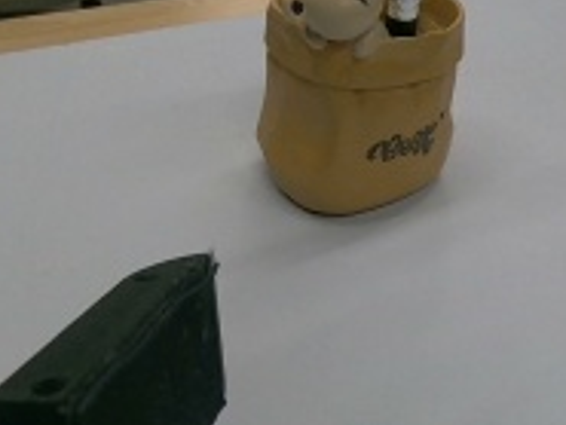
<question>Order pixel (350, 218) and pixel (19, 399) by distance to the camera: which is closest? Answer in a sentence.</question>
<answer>Pixel (19, 399) is in front.</answer>
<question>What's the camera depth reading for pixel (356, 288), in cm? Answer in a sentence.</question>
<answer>I'd say 25.1 centimeters.</answer>
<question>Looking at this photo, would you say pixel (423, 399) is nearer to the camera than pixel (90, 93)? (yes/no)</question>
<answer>yes</answer>
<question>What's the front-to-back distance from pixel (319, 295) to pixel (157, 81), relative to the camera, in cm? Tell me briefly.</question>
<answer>Just about 13.1 centimeters.</answer>
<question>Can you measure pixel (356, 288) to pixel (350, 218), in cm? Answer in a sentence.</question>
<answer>The distance is about 4.2 centimeters.</answer>
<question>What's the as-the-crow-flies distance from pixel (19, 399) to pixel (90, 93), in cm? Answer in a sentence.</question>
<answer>My estimate is 31.9 centimeters.</answer>
